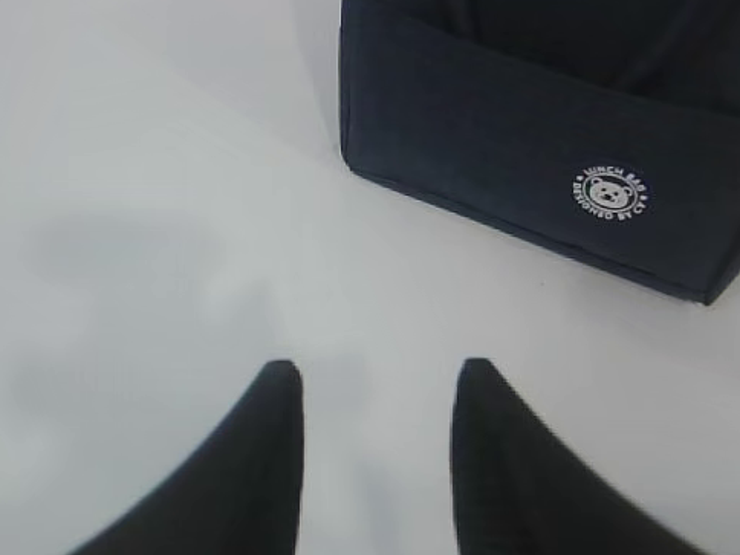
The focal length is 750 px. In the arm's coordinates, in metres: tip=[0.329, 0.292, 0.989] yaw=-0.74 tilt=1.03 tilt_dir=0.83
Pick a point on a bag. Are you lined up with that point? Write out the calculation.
Bag: pixel (592, 72)
Going straight down, the gripper lands: below the picture
Error right in the picture ≈ 0.086 m
Error up in the picture ≈ 0.179 m
Picture right, in the arm's axes = (cos(yaw), sin(yaw)) = (cos(-0.74), sin(-0.74)) = (0.738, -0.674)
Picture up, in the arm's axes = (-sin(yaw), cos(yaw)) = (0.674, 0.738)
Move = error right × picture right + error up × picture up = 0.086 × (0.738, -0.674) + 0.179 × (0.674, 0.738) = (0.184, 0.074) m
Target = tip + move = (0.329, 0.292) + (0.184, 0.074) = (0.513, 0.366) m
Length of the move = √(0.184² + 0.074²) = 0.198 m
Lined up (within 0.02 m)? 0.198 ≥ 0.02, so no
